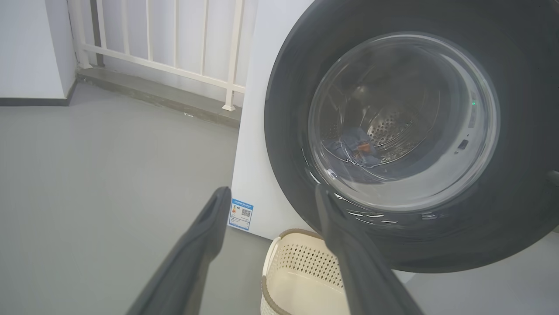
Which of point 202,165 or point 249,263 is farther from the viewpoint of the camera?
point 202,165

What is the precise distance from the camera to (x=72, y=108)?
0.994 meters

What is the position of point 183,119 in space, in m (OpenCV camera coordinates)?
(-0.515, -0.173, 1.149)

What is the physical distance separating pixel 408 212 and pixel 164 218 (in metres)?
0.629

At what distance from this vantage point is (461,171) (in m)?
0.419

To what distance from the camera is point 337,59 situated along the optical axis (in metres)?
0.387

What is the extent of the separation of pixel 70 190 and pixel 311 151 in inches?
28.00

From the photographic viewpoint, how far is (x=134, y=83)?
1262mm

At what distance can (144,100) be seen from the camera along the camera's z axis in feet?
4.015

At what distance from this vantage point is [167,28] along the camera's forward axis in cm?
112.2

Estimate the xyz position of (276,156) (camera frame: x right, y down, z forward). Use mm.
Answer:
(-5, 11, 461)

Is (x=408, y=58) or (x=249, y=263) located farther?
(x=249, y=263)

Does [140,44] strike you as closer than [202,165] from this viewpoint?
No

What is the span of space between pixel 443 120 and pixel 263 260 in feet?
1.750

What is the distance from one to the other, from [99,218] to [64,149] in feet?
1.309

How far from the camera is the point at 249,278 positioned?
1.700ft

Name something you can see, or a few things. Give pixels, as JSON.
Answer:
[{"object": "clothes", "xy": [353, 146]}]

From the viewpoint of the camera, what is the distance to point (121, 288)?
1.411 feet
